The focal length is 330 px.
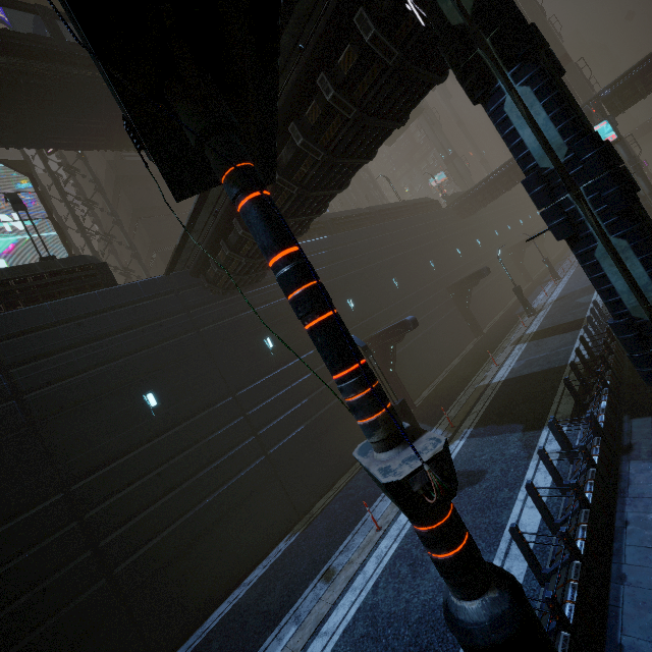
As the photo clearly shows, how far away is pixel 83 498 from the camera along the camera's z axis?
998 cm

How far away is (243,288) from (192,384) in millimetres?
5279

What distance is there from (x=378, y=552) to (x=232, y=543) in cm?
585

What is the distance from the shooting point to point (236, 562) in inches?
467

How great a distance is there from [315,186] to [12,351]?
10.8m

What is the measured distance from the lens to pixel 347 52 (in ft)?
22.5

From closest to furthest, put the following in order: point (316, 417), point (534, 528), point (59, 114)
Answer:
point (534, 528) → point (316, 417) → point (59, 114)

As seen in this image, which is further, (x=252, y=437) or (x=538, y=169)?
(x=252, y=437)

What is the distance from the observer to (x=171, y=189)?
3.35m

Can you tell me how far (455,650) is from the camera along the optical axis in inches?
229

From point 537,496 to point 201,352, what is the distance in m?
12.3

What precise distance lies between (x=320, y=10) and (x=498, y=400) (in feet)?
47.6

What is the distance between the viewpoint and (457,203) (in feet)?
113

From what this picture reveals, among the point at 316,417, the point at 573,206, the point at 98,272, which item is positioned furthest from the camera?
the point at 316,417

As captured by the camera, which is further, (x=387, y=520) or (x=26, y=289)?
(x=26, y=289)

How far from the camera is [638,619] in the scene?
488cm

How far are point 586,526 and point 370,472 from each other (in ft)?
20.8

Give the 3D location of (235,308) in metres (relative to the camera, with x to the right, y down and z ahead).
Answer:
(-4.27, -0.84, 15.43)

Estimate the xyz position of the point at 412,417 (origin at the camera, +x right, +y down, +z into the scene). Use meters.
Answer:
(3.35, 3.55, 12.68)

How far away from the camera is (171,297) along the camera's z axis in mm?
13844

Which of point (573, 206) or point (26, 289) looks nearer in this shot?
point (573, 206)

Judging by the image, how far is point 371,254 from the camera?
23.3 metres

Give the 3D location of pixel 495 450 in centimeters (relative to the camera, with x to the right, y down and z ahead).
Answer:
(564, 415, 1084)
